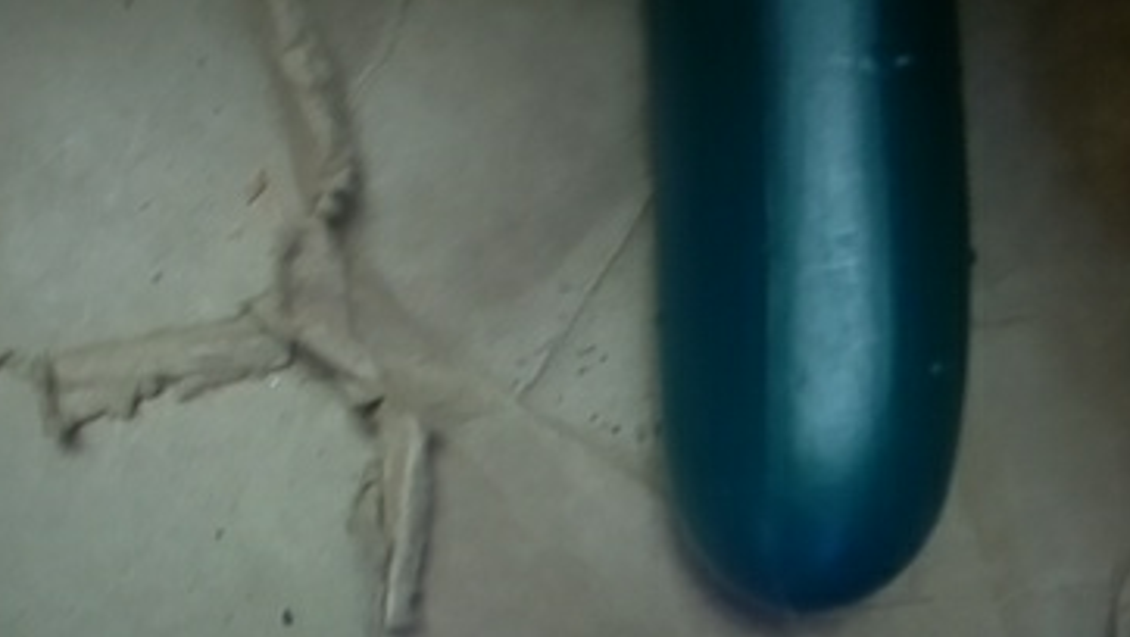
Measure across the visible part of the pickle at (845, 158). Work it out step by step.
True size ~ 2.6 cm
Edges: (655, 166), (966, 153)
Apparent size = sqrt((966 - 655)**2 + (166 - 153)**2) = 311 px
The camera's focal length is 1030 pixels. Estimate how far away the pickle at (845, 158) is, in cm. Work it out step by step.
Distance = focal length * true size / apparent size = 1030 * 2.6 / 311 = 8.6 cm
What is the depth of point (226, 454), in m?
0.092
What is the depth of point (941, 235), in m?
0.082
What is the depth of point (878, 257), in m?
0.080
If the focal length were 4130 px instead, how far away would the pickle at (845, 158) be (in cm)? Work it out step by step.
Distance = focal length * true size / apparent size = 4130 * 2.6 / 311 = 34.5 cm
